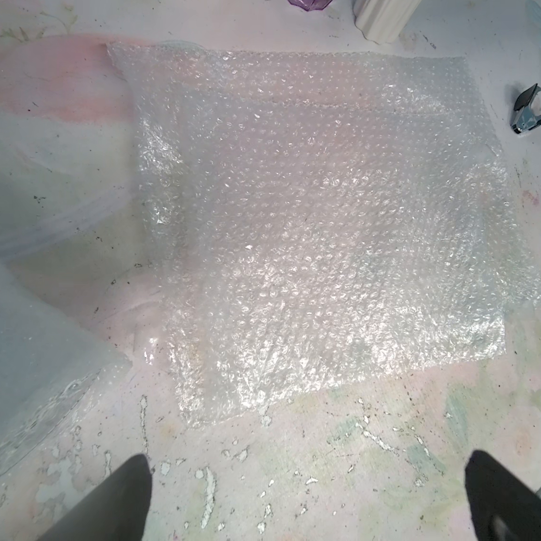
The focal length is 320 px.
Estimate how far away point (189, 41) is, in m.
0.29
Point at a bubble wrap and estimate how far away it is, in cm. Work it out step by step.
Location: (341, 258)
Opposite edges: (307, 53), (362, 379)
Span in the image = sqrt((362 - 307)^2 + (379 - 53)^2) = 331 px
Actual span ≈ 30.7 cm
Distance from the camera = focal length * actual span / span in the image = 320 * 30.7 / 331 = 29.7 cm
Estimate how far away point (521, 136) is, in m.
0.41
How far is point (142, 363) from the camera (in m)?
0.24
